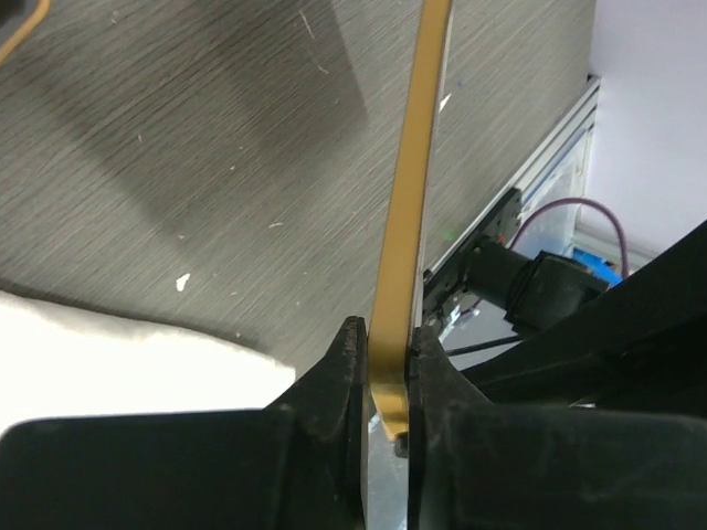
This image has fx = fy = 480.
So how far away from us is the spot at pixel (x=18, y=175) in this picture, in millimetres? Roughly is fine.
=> 193 mm.
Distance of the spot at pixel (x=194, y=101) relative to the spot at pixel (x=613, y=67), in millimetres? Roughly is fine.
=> 556 mm.
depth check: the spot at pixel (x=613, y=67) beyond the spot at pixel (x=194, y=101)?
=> Yes.
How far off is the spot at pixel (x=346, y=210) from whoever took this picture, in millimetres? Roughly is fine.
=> 344 mm.
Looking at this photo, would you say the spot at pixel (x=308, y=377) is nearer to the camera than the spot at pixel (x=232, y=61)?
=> Yes.
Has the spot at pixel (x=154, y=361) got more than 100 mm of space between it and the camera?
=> Yes.
